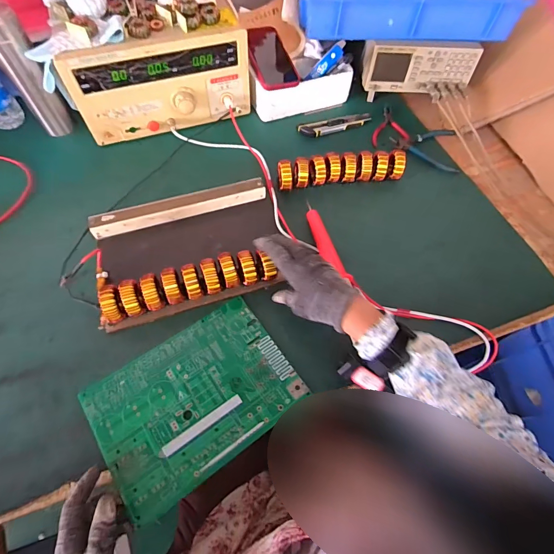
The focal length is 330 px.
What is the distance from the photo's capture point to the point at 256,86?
668 mm

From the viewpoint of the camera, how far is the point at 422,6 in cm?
59.4

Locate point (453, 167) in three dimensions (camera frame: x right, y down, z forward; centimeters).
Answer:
(35.2, -21.8, 66.0)

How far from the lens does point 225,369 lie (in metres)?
0.464

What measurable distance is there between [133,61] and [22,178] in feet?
0.968

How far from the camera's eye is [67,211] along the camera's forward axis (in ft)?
1.931

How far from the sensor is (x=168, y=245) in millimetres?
558

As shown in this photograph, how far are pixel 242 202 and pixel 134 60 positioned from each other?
0.291 m

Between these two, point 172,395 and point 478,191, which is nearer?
point 172,395

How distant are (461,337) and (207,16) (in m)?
0.675

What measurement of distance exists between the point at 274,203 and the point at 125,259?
268mm

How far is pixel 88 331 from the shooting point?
0.484m

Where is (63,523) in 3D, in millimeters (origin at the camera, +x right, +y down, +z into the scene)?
(-221, 255, 343)

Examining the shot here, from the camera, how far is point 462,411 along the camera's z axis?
352mm

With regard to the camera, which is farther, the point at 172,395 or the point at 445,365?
the point at 172,395

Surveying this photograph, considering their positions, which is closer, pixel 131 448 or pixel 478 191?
pixel 131 448

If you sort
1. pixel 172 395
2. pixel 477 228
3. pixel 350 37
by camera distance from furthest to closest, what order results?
pixel 350 37, pixel 477 228, pixel 172 395

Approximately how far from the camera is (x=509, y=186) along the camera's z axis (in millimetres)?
639

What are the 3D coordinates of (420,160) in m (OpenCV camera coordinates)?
(0.292, -0.238, 0.674)

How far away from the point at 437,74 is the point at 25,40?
0.745 meters

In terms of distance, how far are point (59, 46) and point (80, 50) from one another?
0.164 ft

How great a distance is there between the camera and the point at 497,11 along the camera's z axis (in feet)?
1.994

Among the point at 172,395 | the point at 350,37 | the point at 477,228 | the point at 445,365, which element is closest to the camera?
the point at 445,365
